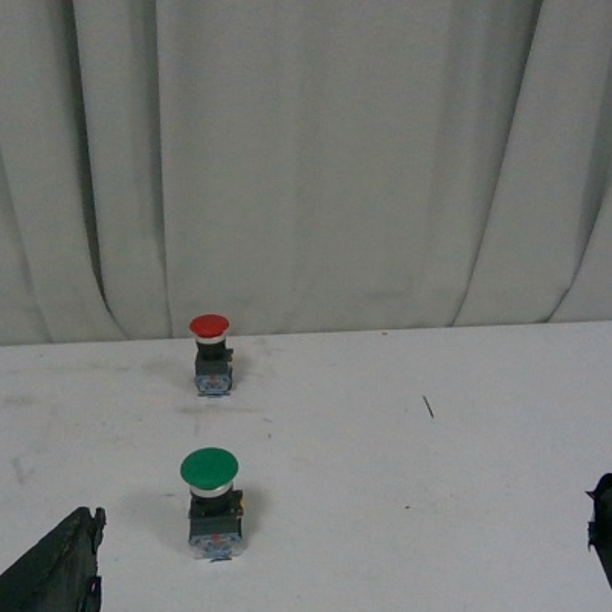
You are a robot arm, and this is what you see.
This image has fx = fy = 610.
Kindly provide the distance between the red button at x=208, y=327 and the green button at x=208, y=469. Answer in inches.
About 8 inches.

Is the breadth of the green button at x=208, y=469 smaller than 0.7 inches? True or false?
False.

